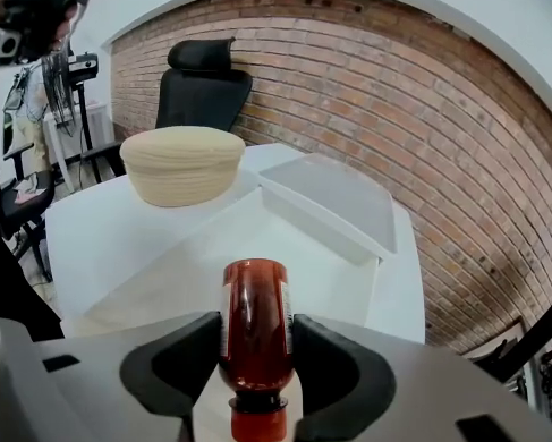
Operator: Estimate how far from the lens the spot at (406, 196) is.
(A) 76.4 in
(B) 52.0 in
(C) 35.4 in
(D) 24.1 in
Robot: (D) 24.1 in
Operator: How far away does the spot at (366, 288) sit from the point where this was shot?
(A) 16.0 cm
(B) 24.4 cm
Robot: (A) 16.0 cm
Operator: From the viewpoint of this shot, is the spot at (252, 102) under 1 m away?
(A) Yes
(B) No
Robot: (A) Yes
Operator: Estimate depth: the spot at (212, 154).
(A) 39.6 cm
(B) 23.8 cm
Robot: (B) 23.8 cm
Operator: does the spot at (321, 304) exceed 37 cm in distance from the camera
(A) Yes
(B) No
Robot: (B) No
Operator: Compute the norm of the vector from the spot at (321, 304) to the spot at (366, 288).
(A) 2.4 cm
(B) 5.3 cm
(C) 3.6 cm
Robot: (B) 5.3 cm
